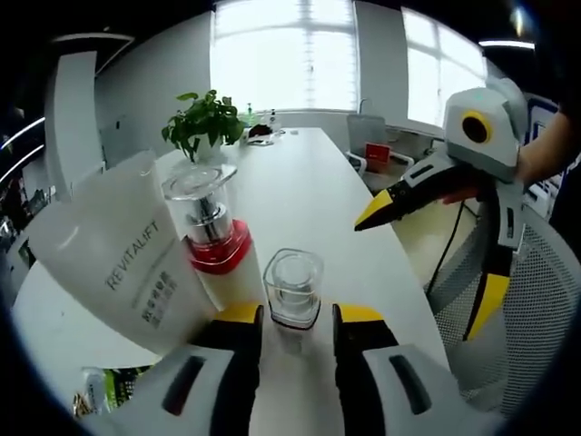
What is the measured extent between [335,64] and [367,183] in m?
1.60

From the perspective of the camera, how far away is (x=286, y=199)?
1.396ft

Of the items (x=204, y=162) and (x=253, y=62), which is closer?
(x=204, y=162)

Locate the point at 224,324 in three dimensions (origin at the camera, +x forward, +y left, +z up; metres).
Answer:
(0.081, 0.035, -0.054)

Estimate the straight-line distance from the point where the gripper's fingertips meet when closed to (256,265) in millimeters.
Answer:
30

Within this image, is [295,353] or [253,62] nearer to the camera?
[295,353]

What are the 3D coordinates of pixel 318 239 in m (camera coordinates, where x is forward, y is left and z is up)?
(0.305, -0.037, -0.035)

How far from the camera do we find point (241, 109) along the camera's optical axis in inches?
79.27

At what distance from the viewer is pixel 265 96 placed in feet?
6.37

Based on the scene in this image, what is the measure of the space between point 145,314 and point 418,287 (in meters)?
0.28

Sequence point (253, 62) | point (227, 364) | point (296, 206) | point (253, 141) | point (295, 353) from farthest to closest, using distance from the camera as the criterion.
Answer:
point (253, 62) > point (253, 141) > point (296, 206) > point (295, 353) > point (227, 364)

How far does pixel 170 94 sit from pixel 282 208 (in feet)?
8.62

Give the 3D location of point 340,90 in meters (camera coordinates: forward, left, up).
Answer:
(1.888, -0.547, 1.520)

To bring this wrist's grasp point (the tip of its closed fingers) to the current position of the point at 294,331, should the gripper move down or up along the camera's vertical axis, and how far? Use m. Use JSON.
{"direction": "down", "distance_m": 0.023}

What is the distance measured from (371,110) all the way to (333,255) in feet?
7.54

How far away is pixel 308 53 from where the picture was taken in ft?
5.34

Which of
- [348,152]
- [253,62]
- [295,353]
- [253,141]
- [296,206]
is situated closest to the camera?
[295,353]

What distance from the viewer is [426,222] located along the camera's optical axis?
1.67m

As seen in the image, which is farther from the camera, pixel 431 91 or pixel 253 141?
pixel 431 91

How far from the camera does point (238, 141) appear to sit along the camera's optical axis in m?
1.12

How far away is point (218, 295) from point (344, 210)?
0.32m

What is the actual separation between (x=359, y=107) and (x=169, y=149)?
2.54 meters

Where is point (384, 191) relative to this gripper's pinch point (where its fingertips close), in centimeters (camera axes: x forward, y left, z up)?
(5.2, -9.2, 7.7)

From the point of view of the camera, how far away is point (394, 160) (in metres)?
1.71

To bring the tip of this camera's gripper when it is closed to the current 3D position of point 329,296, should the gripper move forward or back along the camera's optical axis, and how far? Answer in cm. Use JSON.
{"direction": "forward", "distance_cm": 8.9}

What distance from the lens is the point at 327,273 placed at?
0.24 metres

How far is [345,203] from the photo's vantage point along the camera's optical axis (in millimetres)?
404
